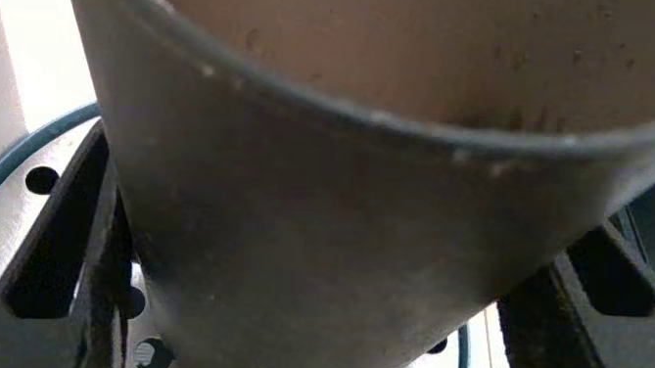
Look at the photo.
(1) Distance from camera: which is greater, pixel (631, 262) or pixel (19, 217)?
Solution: pixel (19, 217)
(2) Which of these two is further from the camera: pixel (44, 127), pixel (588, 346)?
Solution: pixel (44, 127)
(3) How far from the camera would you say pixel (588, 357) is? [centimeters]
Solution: 8.3 centimeters
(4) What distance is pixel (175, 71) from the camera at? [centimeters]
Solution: 4.7 centimeters
